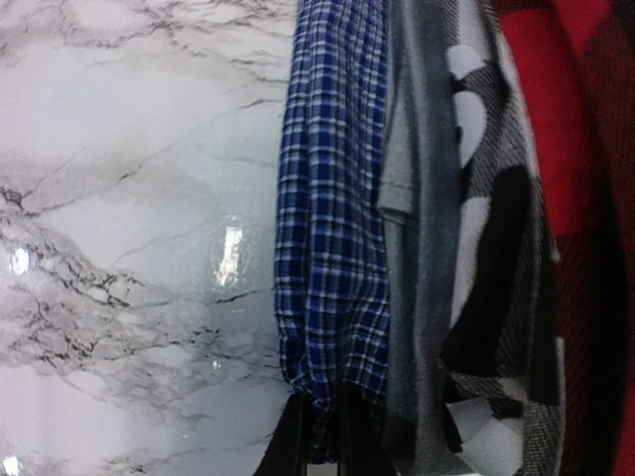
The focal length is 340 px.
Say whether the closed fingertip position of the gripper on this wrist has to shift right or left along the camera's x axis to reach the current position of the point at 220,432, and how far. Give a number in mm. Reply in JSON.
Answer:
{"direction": "left", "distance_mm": 28}

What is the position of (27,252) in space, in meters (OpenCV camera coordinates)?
(-0.097, 0.006, 0.089)

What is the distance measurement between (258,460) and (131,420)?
0.04 m

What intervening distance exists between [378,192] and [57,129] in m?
0.12

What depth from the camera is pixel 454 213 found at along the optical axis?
0.08 metres

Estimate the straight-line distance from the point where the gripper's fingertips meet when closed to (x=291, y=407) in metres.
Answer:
0.02

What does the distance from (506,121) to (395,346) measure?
6.1 cm

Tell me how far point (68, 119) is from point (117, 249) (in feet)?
0.19

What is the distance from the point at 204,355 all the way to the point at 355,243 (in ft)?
0.18

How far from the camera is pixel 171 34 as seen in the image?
11.7cm

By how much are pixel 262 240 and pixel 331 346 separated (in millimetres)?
41

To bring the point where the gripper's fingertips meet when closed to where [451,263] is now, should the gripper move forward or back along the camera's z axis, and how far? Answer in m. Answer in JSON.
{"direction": "back", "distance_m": 0.018}

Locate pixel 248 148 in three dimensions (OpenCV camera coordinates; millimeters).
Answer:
(-21, -29, 112)

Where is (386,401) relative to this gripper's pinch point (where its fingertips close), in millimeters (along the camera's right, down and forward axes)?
(20, -6, -8)

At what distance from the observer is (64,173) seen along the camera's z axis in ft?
0.32

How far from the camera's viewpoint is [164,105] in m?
0.11

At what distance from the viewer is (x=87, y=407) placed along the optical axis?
3.29 inches

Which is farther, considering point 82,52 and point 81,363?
point 82,52

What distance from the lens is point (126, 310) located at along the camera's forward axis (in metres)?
0.09

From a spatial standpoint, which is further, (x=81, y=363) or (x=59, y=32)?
(x=59, y=32)

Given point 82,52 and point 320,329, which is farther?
point 82,52

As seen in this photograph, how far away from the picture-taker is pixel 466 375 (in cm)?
5.2

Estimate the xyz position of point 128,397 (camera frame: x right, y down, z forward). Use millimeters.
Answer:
(-56, 50, 87)

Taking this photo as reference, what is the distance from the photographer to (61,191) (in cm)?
9.6

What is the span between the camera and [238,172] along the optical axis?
0.11 metres
